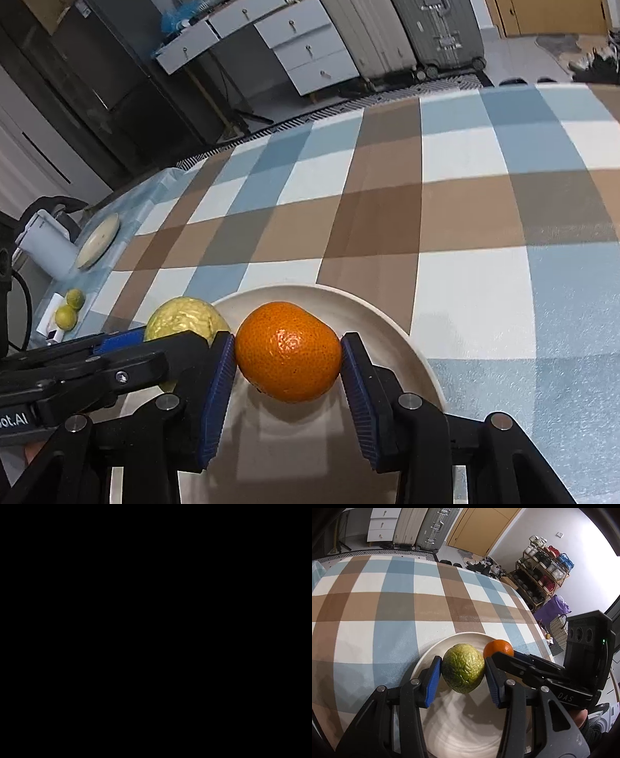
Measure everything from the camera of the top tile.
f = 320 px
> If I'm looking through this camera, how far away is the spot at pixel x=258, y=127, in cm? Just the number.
208.5
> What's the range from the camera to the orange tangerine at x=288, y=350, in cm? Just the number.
10.5
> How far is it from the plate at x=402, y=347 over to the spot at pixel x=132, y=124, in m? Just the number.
2.743
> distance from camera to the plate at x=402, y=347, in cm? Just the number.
12.9
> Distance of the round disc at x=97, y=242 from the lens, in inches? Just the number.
30.2
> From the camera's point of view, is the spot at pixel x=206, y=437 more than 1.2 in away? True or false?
True.
